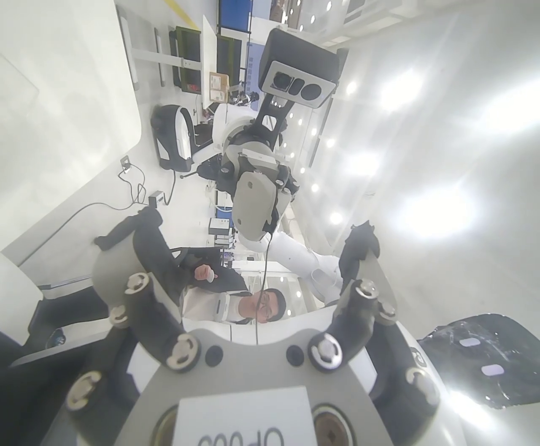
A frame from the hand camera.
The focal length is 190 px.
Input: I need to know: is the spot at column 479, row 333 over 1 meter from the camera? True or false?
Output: false
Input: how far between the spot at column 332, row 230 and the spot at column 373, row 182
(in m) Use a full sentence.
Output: The distance from the spot at column 332, row 230 to the spot at column 373, row 182 is 1.56 meters.
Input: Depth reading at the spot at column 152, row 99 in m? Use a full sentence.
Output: Along the camera's viewing axis, the spot at column 152, row 99 is 1.93 meters out.
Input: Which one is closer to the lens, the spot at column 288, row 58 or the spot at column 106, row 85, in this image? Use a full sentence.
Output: In the depth comparison of the spot at column 288, row 58 and the spot at column 106, row 85, the closer one is the spot at column 288, row 58.
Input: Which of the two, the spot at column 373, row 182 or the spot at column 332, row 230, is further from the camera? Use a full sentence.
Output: Of the spot at column 373, row 182 and the spot at column 332, row 230, the one sitting further away is the spot at column 332, row 230.
